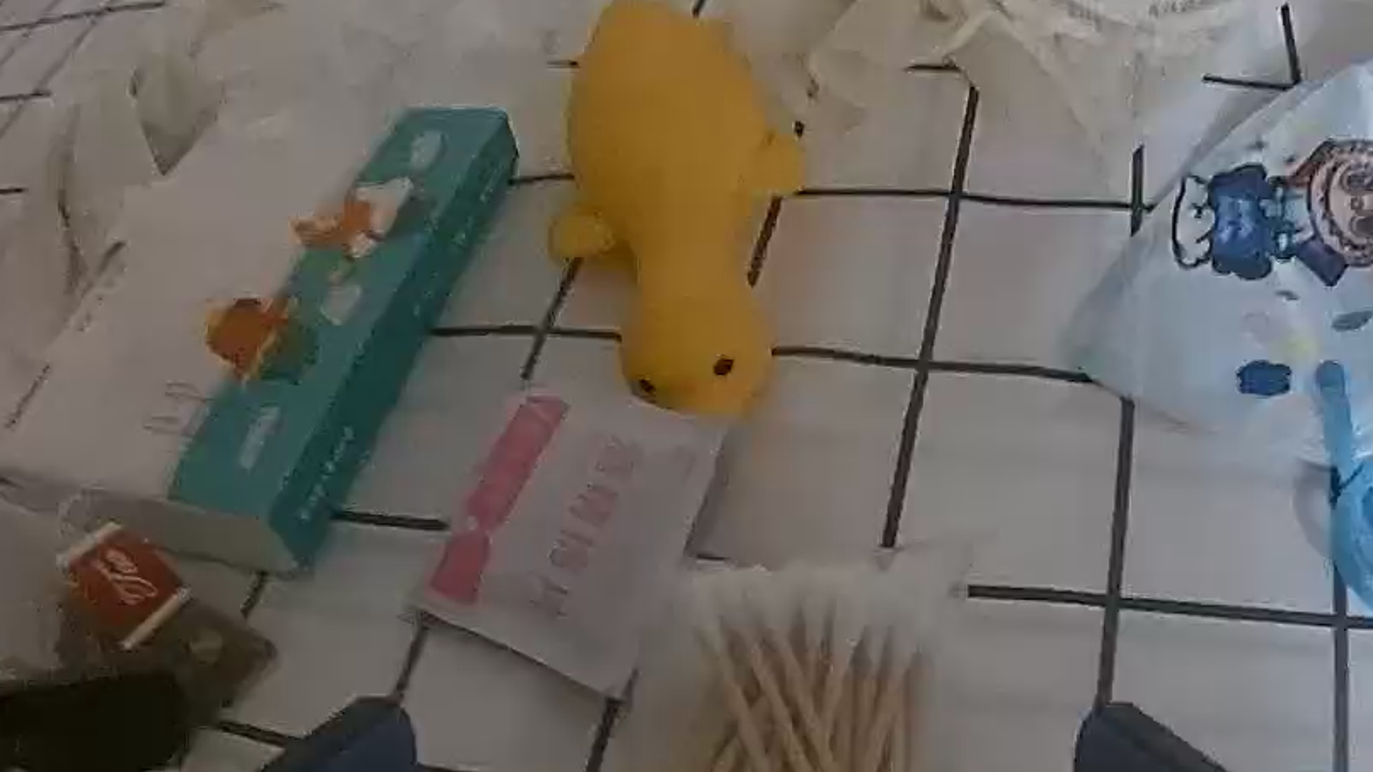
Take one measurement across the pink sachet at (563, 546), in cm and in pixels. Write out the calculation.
Physical span ≈ 4.8 cm
Edge pixels: (516, 653), (631, 395)
Apparent span = √((631 − 516)² + (653 − 395)²) = 282 px
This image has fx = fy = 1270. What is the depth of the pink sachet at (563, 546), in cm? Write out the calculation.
Distance from the camera = focal length × physical span ÷ apparent span = 1270 × 4.8 ÷ 282 = 21.6 cm
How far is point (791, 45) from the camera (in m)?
0.282
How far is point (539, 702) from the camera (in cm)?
20.3
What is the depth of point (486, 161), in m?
0.273
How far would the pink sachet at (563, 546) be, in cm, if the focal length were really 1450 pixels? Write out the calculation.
Distance from the camera = focal length × physical span ÷ apparent span = 1450 × 4.8 ÷ 282 = 24.7 cm
